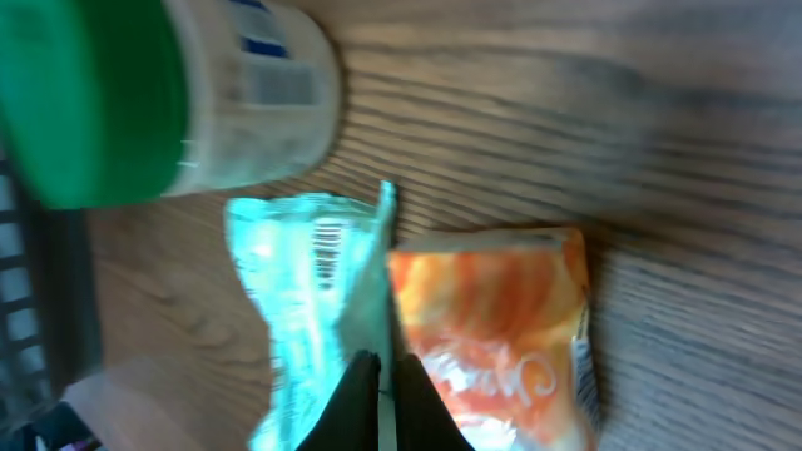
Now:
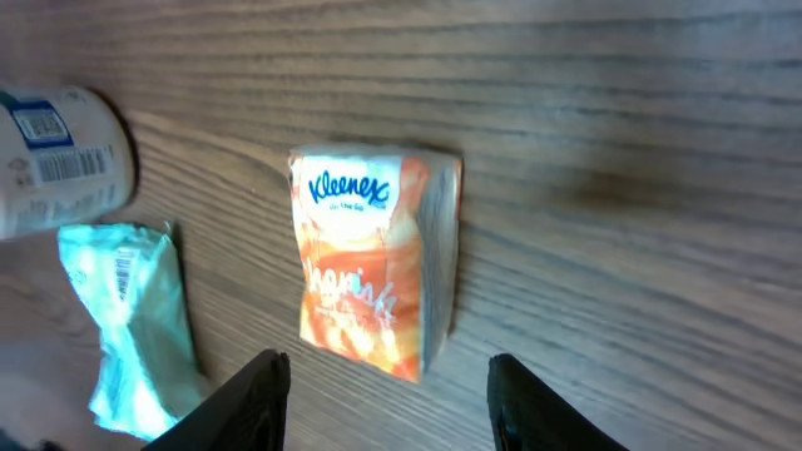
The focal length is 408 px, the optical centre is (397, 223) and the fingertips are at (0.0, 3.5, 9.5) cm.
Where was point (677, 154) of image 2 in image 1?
out of view
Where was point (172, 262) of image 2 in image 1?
[388, 239]
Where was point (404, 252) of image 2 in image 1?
out of view
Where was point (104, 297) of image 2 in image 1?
[286, 290]
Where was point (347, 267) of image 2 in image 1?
out of view
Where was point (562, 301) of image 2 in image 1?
out of view
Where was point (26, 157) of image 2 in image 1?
[240, 61]
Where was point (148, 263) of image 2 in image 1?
[366, 236]
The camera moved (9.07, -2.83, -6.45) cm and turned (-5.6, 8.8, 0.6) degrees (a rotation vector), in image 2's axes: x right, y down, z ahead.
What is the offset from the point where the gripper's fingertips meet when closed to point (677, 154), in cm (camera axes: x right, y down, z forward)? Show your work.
In image 1: out of view, so can't triangulate
Depth by eye: about 10.7 cm
Right of the camera = (x - centre x) * depth / focal length = (677 - 397) * 10.7 / 408 = 7.3 cm
Down from the camera = (y - centre y) * depth / focal length = (154 - 223) * 10.7 / 408 = -1.8 cm
Offset = (right, down, depth) - fingertips = (7.3, -1.8, 10.7) - (0.0, 3.5, 9.5) = (7.3, -5.3, 1.2) cm
Is that point where the fingertips would close? no
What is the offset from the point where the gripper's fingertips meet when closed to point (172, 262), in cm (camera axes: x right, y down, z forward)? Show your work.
In image 1: (388, 239)
Lens distortion: small
Without the rotation = (388, 239) rotated by (5.6, -8.8, -0.6) degrees = (324, 199)
Disparity in x = 324 - 172 = 152 px
Pixels from centre = 324 - 397 = -73 px
Depth = (focal length * move right - pixels from centre * move ahead) / disparity = (408 * 9.07 - (-73) * (-6.45)) / 152 = (3700.56 - 470.85) / 152 = 3229.71 / 152 = 21.2 cm
Right of the camera = (x - centre x) * depth / focal length = (172 - 397) * 21.2 / 408 = -11.7 cm
Down from the camera = (y - centre y) * depth / focal length = (262 - 223) * 21.2 / 408 = 2.0 cm
Offset = (right, down, depth) - fingertips = (-11.7, 2.0, 21.2) - (0.0, 3.5, 9.5) = (-11.7, -1.5, 11.7) cm
Is that point where the fingertips would close? no
